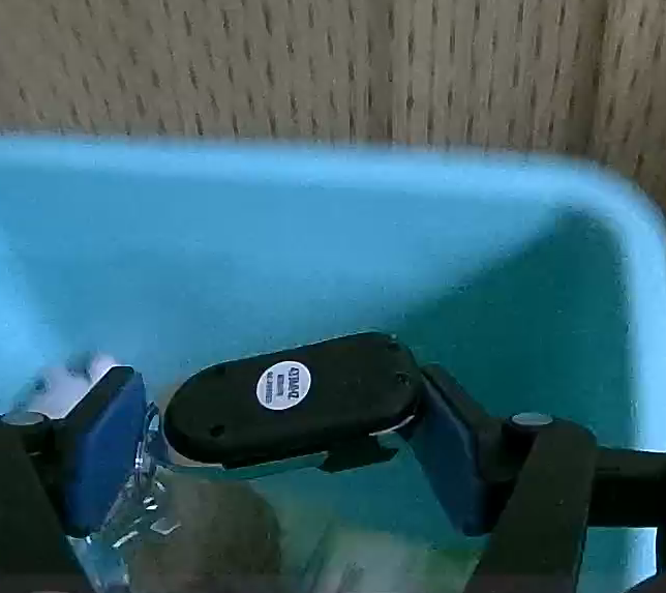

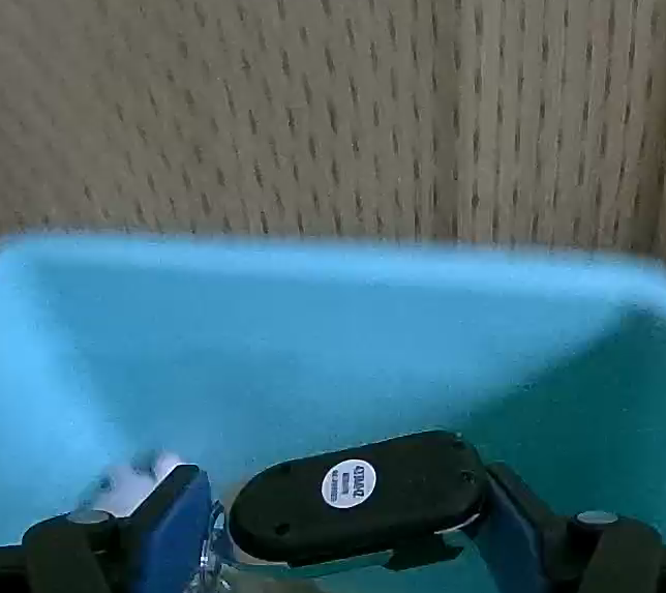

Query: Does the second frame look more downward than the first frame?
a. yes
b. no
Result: b. no
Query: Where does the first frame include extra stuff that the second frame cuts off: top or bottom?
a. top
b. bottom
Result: b. bottom
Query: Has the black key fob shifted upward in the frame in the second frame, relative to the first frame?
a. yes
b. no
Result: b. no
